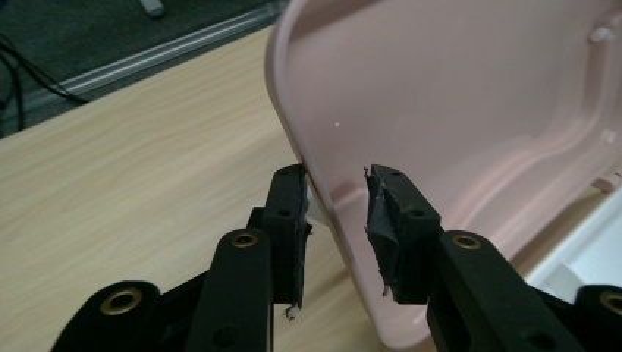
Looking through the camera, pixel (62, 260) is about 11.2 in away.
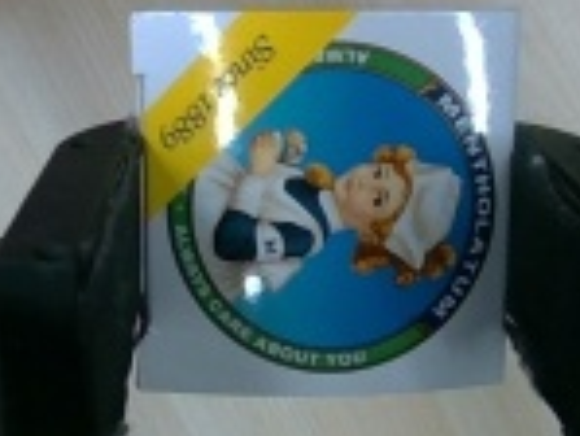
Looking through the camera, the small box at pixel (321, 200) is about 3.9 in away.
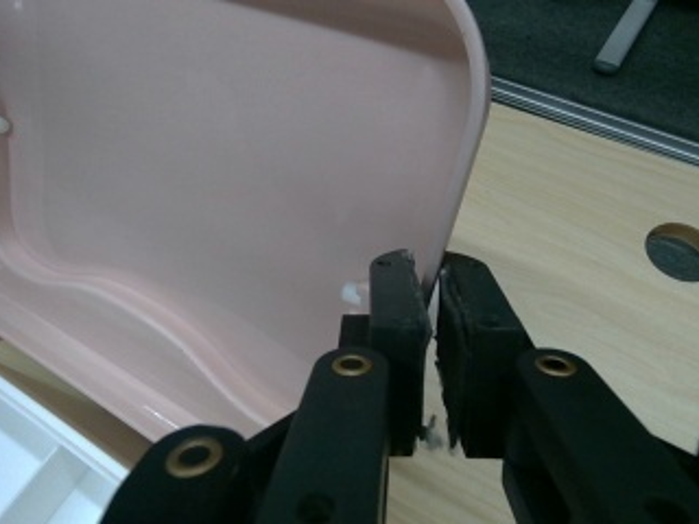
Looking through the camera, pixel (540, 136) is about 15.5 in away.
